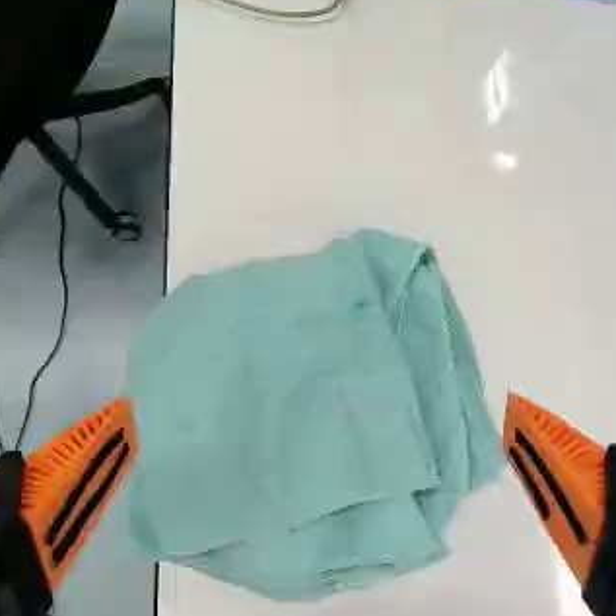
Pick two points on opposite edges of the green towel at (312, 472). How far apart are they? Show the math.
Actual span ≈ 20.8 cm
Edge pixels: (256, 262), (343, 586)
Span in pixels = √((343 − 256)² + (586 − 262)²) = 335 px
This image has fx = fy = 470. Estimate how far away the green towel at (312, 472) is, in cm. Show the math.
Distance = focal length × actual span ÷ span in pixels = 470 × 20.8 ÷ 335 = 29.2 cm
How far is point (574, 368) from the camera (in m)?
0.312
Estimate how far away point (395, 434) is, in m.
0.269
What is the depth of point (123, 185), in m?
1.207
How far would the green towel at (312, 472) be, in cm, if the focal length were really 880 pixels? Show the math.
Distance = focal length × actual span ÷ span in pixels = 880 × 20.8 ÷ 335 = 54.6 cm
